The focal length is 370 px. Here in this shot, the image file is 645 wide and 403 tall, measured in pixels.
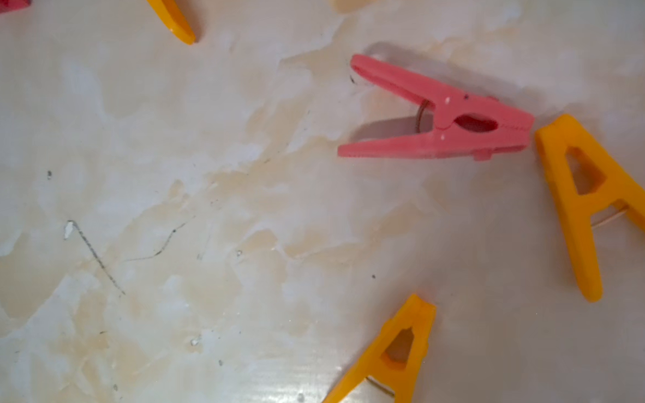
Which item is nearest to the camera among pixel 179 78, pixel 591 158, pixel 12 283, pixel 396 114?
pixel 591 158

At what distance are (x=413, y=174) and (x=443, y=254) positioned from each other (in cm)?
2.7

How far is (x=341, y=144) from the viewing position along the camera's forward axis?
130 mm

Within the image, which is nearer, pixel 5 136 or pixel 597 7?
pixel 597 7

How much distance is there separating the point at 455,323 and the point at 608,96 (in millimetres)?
82

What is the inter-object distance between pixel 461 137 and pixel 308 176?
5.5 centimetres

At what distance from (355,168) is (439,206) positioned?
31 mm

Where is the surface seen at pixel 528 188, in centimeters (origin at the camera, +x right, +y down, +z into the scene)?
(6.6, -0.4, 10.8)

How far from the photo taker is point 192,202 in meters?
0.15

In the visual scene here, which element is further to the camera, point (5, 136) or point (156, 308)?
point (5, 136)

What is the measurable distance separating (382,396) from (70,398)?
0.13 meters

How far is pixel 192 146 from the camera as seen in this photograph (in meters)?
0.15

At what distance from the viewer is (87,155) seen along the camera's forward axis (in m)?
0.17

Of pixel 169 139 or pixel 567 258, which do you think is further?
pixel 169 139

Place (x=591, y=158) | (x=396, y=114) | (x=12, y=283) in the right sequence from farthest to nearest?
(x=12, y=283)
(x=396, y=114)
(x=591, y=158)

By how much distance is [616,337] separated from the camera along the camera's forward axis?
0.10 metres

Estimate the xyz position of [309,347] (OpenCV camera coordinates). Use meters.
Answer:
(-0.004, 0.049, 0.131)

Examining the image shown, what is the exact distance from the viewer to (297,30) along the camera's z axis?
13.7cm

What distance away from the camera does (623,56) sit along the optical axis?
0.330ft

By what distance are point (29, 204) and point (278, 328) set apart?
0.377 feet

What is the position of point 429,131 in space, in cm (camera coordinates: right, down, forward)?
(3.6, -2.1, 11.9)

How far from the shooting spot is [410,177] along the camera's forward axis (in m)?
0.12

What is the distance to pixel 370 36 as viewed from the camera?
0.419ft
